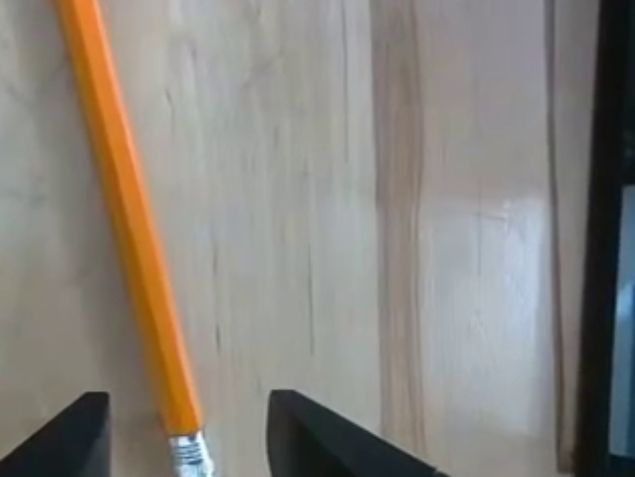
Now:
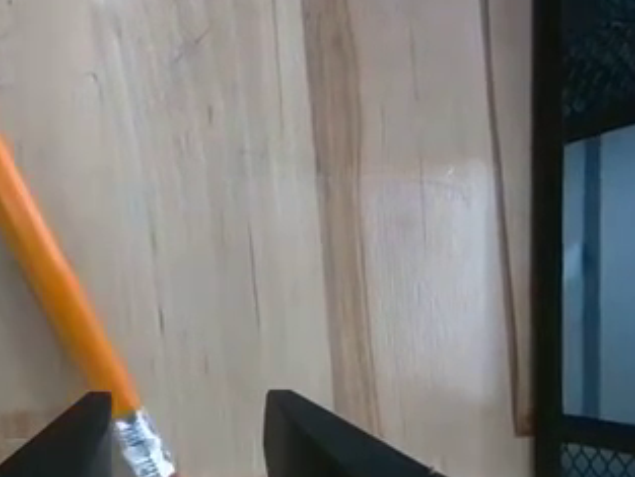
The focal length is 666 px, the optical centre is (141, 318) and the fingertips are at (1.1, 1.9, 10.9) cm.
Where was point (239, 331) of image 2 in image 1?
[293, 354]
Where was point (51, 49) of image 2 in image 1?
[128, 68]
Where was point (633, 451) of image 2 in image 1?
out of view
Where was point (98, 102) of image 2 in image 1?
[170, 121]
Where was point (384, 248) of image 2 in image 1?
[438, 278]
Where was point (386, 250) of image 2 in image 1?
[440, 280]
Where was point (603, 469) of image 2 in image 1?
out of view
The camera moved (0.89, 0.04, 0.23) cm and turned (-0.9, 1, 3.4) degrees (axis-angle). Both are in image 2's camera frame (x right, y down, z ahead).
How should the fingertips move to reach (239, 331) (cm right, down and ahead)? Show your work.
Same point in image 1: (293, 354)
Lens distortion: small
With the camera's turn undone = (293, 354) rotated by (0.9, -1, -3.4) degrees = (282, 335)
Parallax in x = 282 - 239 = 43 px
Pixels from centre = 282 - 141 = 141 px
Depth = (focal length * move right - pixels from centre * move ahead) / parallax = (666 * 0.89 - 141 * 0.23) / 43 = (592.74 - 32.43) / 43 = 560.31 / 43 = 13.0 cm
Right of the camera = (x - centre x) * depth / focal length = (239 - 141) * 13.0 / 666 = 1.9 cm
Down from the camera = (y - centre y) * depth / focal length = (331 - 318) * 13.0 / 666 = 0.3 cm
Offset = (right, down, depth) - fingertips = (1.9, 0.3, 13.0) - (1.1, 1.9, 10.9) = (0.8, -1.6, 2.1) cm
Between the fingers? no
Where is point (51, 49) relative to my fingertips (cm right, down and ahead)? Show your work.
Same point in image 1: (128, 68)
Lens distortion: small
With the camera's turn undone = (128, 68) rotated by (0.9, -1, -3.4) degrees = (101, 57)
Parallax in x = 101 - 51 = 50 px
Pixels from centre = 101 - 141 = -40 px
Depth = (focal length * move right - pixels from centre * move ahead) / parallax = (666 * 0.89 - (-40) * 0.23) / 50 = (592.74 - (-9.2)) / 50 = 601.94 / 50 = 12.0 cm
Right of the camera = (x - centre x) * depth / focal length = (51 - 141) * 12.0 / 666 = -1.6 cm
Down from the camera = (y - centre y) * depth / focal length = (49 - 318) * 12.0 / 666 = -4.8 cm
Offset = (right, down, depth) - fingertips = (-1.6, -4.8, 12.0) - (1.1, 1.9, 10.9) = (-2.7, -6.7, 1.1) cm
Between the fingers? no
